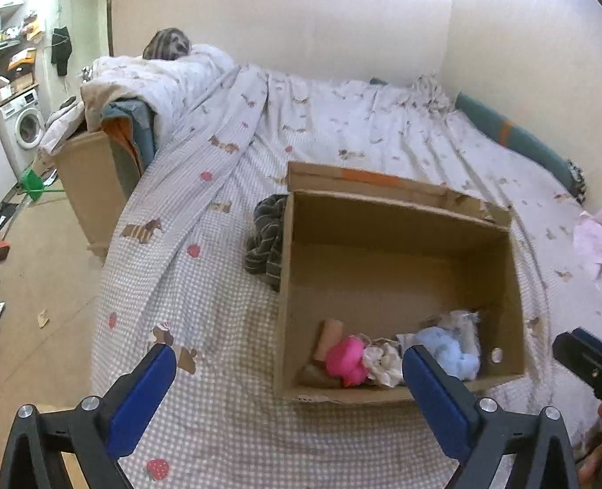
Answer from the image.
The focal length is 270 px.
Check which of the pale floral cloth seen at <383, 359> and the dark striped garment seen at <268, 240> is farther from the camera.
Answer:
The dark striped garment.
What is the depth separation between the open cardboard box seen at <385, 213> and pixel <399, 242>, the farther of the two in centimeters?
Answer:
Approximately 5.9 centimeters.
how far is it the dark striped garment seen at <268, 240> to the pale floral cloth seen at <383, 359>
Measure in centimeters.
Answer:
Approximately 20.3 centimeters.
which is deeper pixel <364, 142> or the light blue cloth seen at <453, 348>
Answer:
Pixel <364, 142>.
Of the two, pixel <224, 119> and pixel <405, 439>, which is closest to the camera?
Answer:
Pixel <405, 439>.
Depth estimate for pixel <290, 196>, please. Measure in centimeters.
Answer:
Approximately 24.9 centimeters.
